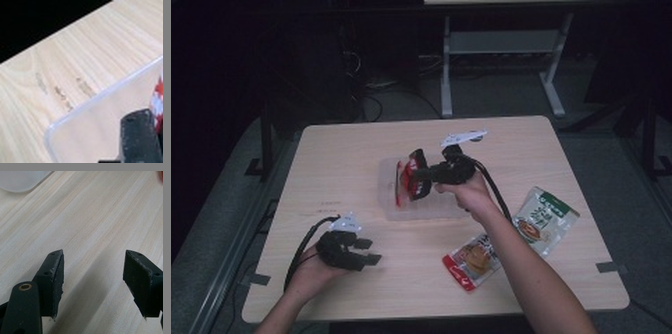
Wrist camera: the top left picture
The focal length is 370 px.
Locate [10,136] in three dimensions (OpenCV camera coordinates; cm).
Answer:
(-6.6, 5.3, 35.6)

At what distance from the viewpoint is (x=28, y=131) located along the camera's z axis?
1.154 ft

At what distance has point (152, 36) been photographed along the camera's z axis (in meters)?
0.396

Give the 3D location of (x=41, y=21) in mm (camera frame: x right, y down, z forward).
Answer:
(-92, -141, 904)

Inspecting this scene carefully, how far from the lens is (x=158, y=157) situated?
8.0 centimetres

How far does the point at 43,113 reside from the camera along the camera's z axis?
36.5 cm

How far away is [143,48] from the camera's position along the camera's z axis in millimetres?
386

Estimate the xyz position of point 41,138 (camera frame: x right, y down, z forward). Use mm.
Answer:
(-35, 52, 337)

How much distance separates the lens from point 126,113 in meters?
0.209

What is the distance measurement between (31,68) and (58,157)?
245 mm

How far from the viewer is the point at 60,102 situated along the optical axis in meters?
0.368

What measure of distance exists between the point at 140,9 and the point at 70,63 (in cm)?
11.2

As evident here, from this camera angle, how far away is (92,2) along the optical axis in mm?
947

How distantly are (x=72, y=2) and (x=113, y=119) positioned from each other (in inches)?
29.42

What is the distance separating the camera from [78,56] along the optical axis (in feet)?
1.372
